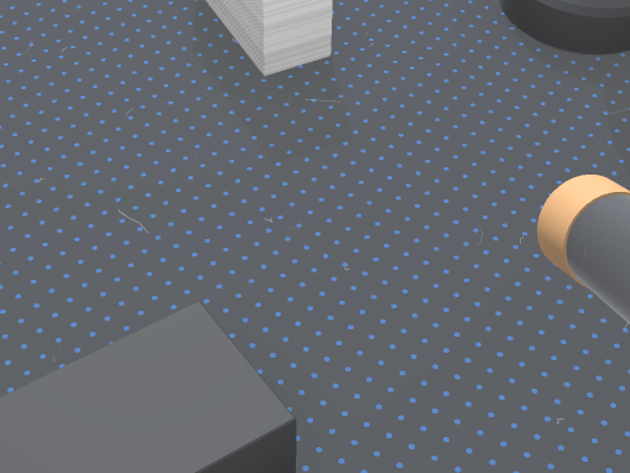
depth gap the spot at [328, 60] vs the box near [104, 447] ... 25.1 centimetres
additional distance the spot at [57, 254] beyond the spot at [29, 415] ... 12.2 centimetres
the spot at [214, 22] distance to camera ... 77.7 centimetres
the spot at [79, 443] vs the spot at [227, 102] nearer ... the spot at [79, 443]
